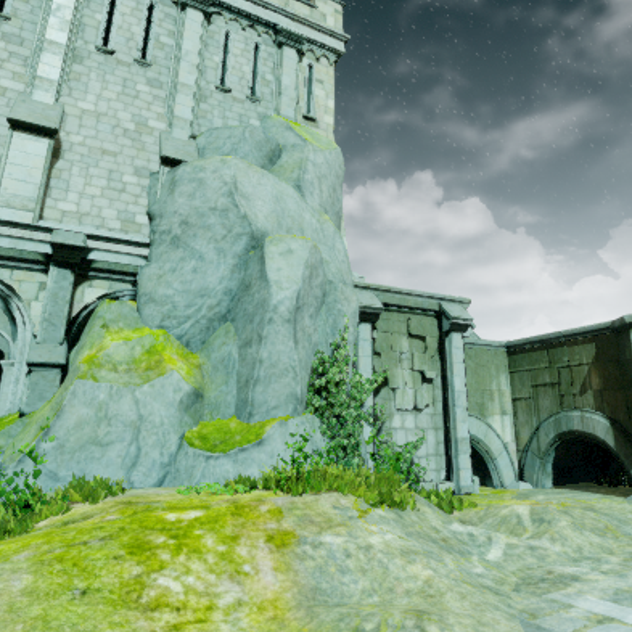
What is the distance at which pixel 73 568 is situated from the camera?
5.90 meters

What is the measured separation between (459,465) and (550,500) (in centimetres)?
275

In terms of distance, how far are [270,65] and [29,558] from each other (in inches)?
587

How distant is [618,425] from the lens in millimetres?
14065

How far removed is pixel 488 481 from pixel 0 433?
44.8 feet

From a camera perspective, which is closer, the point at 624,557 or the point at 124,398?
the point at 624,557

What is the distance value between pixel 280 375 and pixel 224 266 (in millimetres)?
3037

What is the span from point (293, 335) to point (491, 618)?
22.4ft

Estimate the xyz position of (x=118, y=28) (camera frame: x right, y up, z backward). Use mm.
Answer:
(-5453, 8084, -14401)

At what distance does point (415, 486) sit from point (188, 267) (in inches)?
342

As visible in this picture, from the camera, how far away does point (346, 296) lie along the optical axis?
13.0m

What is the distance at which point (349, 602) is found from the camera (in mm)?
6089

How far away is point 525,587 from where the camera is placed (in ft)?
23.3

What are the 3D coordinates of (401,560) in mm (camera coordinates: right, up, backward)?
(1135, -3073, -6863)

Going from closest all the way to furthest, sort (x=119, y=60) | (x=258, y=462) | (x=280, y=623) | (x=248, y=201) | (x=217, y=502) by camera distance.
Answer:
(x=280, y=623), (x=217, y=502), (x=258, y=462), (x=248, y=201), (x=119, y=60)

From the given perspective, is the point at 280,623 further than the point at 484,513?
No

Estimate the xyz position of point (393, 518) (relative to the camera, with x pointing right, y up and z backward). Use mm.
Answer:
(1257, -3108, -8330)

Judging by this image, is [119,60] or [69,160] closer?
[69,160]

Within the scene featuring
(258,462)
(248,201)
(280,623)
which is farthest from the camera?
(248,201)

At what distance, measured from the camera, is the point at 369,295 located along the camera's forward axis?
1525cm

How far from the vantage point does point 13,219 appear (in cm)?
1194

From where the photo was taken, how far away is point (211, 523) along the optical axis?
719 centimetres

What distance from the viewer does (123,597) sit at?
5.62m
